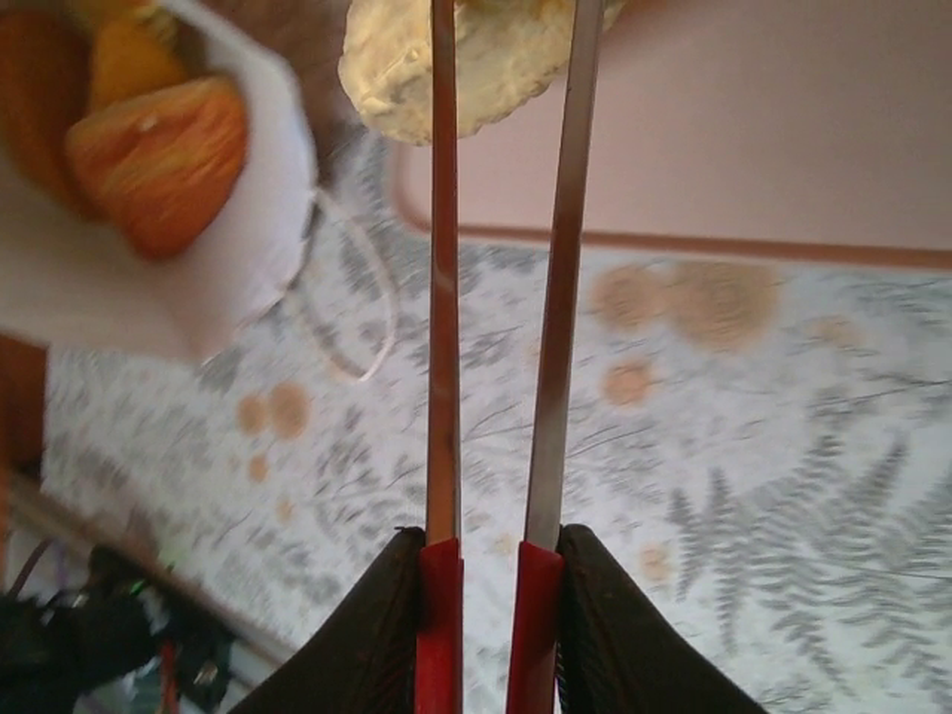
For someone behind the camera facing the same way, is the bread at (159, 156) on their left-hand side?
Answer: yes
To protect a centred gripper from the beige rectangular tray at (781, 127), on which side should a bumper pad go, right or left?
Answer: right
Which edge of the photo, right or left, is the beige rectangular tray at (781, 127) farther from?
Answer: left
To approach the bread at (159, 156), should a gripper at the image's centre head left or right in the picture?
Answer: left
